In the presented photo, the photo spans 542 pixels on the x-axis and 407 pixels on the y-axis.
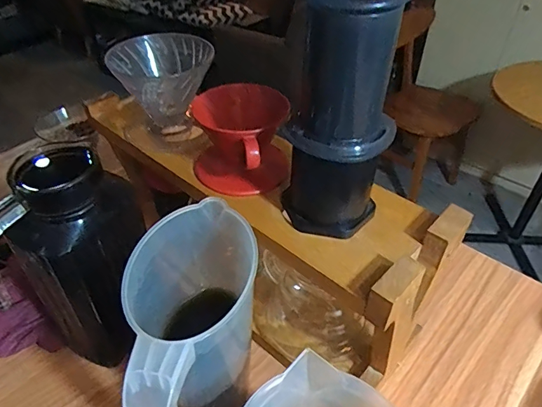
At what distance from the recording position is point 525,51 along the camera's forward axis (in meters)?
2.01

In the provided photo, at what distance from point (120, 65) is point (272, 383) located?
367 millimetres

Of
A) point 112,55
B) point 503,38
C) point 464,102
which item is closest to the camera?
point 112,55

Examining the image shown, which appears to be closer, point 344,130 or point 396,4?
point 396,4

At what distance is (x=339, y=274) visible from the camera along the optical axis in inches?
13.79

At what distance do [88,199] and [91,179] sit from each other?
0.069ft

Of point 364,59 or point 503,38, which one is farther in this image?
point 503,38

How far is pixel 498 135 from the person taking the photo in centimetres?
225.3

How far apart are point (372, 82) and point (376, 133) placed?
42 millimetres

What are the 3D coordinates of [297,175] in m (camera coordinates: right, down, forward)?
(0.022, -0.024, 0.380)

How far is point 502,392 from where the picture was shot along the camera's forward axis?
483 mm

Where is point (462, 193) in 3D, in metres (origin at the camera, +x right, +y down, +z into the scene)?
(1.035, -0.054, 2.417)

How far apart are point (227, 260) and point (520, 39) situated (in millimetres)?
2088

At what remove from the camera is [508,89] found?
1637mm

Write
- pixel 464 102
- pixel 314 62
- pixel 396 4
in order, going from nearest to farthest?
pixel 396 4 → pixel 314 62 → pixel 464 102

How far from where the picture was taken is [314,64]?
1.006 ft

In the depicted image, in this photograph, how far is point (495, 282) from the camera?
0.59 meters

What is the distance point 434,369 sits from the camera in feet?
1.64

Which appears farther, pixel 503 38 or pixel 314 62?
pixel 503 38

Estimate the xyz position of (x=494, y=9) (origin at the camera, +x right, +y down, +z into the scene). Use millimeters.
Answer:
(1000, -870, 2008)

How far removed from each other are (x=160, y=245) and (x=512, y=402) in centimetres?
40.6

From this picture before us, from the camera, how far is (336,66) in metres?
0.30

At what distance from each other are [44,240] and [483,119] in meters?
2.34
